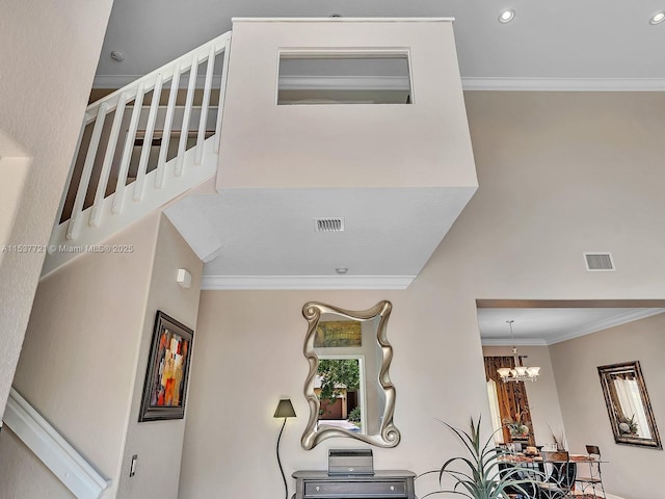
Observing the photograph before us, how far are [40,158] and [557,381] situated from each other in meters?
9.72

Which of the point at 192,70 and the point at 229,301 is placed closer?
the point at 192,70

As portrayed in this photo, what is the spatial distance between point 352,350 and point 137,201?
7.83ft

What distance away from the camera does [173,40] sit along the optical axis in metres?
4.06

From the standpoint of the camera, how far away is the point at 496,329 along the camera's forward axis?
26.1 ft

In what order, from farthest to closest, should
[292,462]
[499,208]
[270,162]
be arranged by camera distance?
[499,208], [292,462], [270,162]

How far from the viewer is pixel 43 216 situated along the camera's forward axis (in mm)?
1654

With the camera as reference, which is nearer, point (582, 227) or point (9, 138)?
point (9, 138)

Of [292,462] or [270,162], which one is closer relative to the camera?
[270,162]

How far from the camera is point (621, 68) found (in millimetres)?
4527

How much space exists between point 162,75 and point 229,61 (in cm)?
48

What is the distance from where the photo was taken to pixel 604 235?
4188 mm

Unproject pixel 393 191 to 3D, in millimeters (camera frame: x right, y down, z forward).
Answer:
(387, -367, 2580)

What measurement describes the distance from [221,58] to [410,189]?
9.29 feet

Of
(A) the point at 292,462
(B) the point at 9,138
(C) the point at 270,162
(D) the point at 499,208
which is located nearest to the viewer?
(B) the point at 9,138

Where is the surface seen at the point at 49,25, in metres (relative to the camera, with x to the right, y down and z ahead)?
(-1.20, -0.95, 1.72)

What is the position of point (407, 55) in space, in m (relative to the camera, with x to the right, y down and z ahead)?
(0.55, -1.42, 2.98)

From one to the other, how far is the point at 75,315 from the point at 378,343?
2.58 metres

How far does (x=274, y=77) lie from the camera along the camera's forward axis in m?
2.88

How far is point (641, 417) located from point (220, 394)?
6169 mm

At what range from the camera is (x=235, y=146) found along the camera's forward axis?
2.68 m

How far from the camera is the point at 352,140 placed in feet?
8.88

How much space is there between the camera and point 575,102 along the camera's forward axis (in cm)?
470
